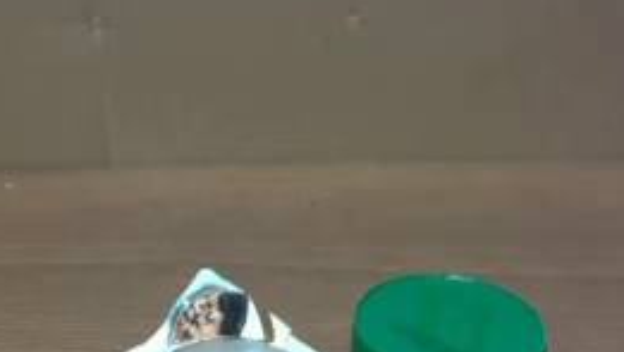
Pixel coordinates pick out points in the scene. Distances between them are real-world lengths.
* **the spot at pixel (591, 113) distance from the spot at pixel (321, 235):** 23.3 cm.
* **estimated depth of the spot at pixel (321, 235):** 53.0 cm.
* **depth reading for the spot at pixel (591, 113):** 62.9 cm.
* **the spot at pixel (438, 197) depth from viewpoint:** 58.4 cm.
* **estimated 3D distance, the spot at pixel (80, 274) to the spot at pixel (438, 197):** 26.0 cm.
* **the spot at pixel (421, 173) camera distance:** 61.9 cm.
